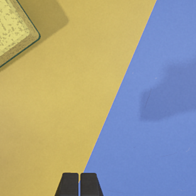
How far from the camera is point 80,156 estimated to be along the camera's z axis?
195 millimetres

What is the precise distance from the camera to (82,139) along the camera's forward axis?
7.53 inches

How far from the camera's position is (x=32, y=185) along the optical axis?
0.198 metres

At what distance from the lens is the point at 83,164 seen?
0.196 meters

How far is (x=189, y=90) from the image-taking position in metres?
0.188

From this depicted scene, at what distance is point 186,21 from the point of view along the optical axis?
6.98 inches

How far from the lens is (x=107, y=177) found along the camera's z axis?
201 mm

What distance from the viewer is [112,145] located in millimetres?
195
